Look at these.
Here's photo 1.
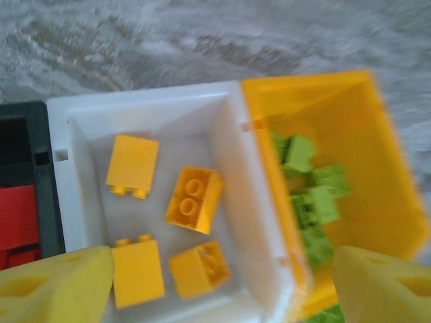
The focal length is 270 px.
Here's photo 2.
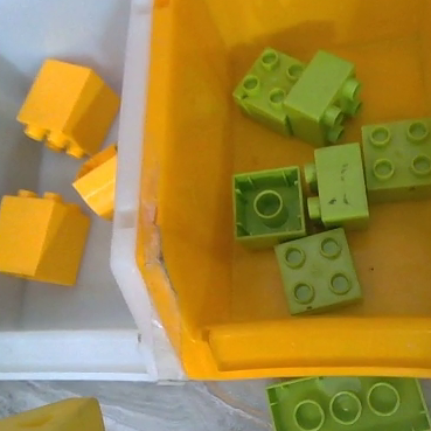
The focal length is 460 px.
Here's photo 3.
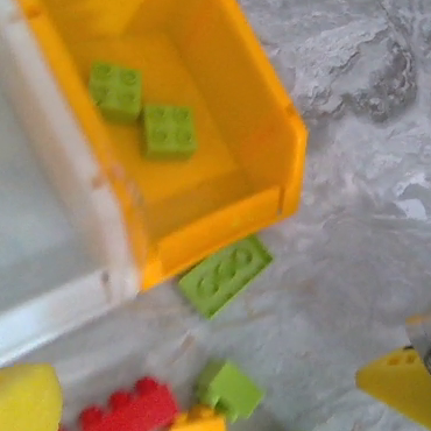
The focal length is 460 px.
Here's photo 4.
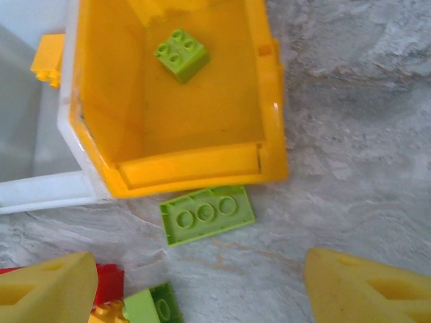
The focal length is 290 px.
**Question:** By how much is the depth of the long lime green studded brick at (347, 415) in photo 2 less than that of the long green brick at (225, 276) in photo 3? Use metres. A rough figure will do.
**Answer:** 0.12 m.

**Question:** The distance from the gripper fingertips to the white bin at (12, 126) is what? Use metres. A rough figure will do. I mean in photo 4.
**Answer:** Approximately 0.25 m.

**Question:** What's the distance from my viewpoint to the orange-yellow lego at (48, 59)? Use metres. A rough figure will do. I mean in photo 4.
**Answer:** Approximately 0.26 m.

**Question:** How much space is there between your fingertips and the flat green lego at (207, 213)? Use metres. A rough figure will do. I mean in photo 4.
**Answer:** Approximately 0.11 m.

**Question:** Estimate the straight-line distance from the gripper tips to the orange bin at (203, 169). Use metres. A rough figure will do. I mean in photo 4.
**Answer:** Approximately 0.09 m.

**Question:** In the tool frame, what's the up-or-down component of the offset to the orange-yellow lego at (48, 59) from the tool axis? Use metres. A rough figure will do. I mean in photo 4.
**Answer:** 0.04 m up.

